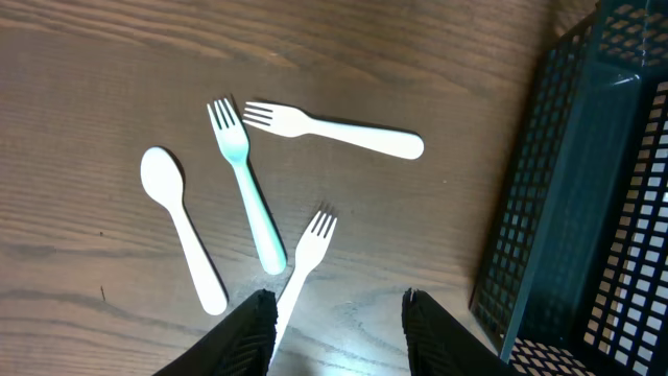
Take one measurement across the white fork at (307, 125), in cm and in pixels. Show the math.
True size ~ 16.3 cm
Endpoints: (245, 112), (422, 150)
Size in the image = sqrt((422 - 245)**2 + (150 - 112)**2) = 181 px
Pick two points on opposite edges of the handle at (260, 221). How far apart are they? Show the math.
True size ~ 10.2 cm
Endpoints: (242, 165), (278, 273)
Size in the image = sqrt((278 - 242)**2 + (273 - 165)**2) = 114 px
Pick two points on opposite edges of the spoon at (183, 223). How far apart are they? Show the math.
True size ~ 15.8 cm
Endpoints: (147, 149), (225, 308)
Size in the image = sqrt((225 - 147)**2 + (308 - 149)**2) = 177 px
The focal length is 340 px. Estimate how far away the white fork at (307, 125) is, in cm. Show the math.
Distance = focal length * true size / size in the image = 340 * 16.3 / 181 = 30.6 cm
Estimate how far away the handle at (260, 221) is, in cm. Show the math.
Distance = focal length * true size / size in the image = 340 * 10.2 / 114 = 30.4 cm
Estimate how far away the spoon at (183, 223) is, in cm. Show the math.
Distance = focal length * true size / size in the image = 340 * 15.8 / 177 = 30.4 cm
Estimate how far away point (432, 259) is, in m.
0.317
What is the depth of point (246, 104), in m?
0.302
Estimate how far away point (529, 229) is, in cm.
25.4
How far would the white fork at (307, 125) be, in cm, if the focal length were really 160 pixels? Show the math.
Distance = focal length * true size / size in the image = 160 * 16.3 / 181 = 14.4 cm
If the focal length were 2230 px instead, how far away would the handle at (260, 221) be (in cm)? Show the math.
Distance = focal length * true size / size in the image = 2230 * 10.2 / 114 = 199.5 cm
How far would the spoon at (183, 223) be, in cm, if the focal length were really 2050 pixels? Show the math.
Distance = focal length * true size / size in the image = 2050 * 15.8 / 177 = 183.0 cm
